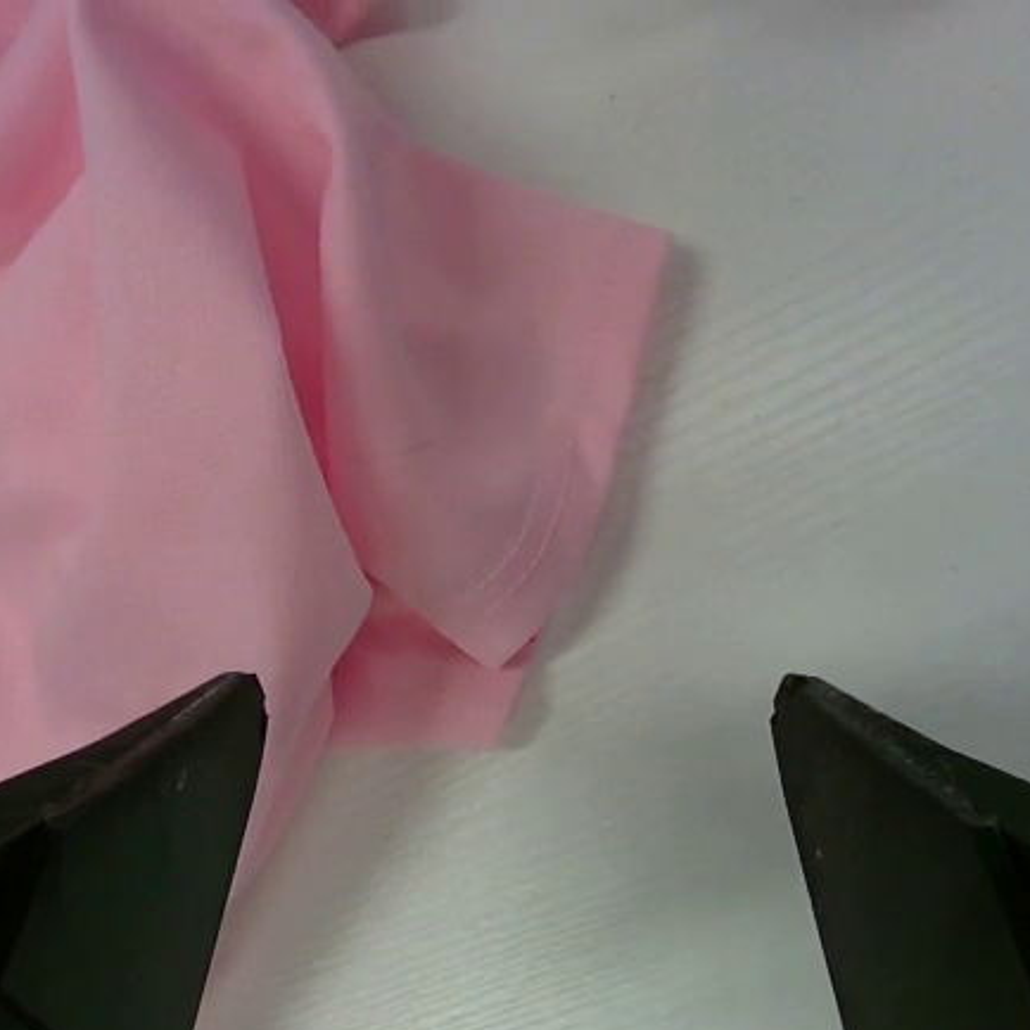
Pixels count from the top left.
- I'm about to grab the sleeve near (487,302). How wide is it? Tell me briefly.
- Maybe 63 mm.
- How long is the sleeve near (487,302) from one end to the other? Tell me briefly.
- Looks like 138 mm.
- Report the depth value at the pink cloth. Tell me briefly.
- It's roughly 181 mm from the lens.
